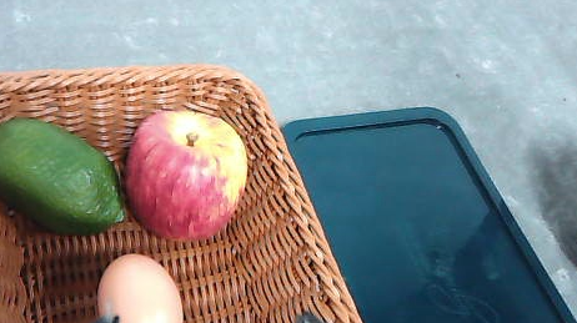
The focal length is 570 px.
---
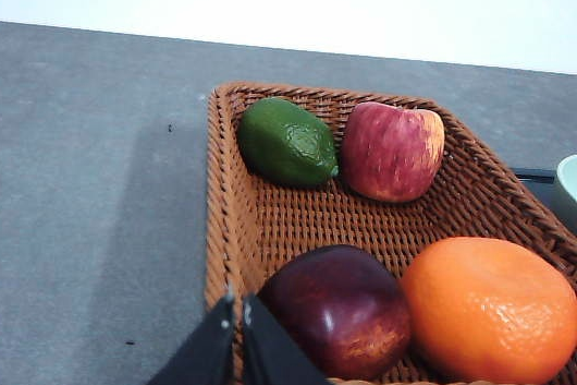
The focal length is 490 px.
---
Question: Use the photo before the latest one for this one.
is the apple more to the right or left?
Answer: left

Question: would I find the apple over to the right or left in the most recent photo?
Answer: right

